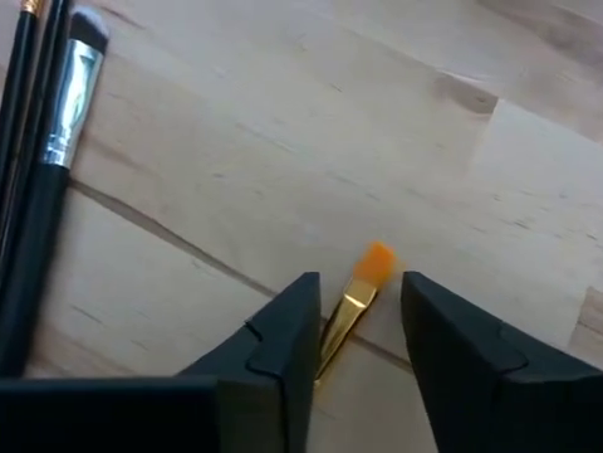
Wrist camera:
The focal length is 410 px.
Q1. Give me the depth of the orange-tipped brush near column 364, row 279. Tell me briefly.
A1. Estimated at 0.109 m.

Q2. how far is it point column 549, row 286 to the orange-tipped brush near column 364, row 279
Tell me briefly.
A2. About 0.052 m.

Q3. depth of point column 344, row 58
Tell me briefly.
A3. 0.130 m from the camera.

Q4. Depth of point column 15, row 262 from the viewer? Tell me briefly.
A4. It's 0.113 m away.

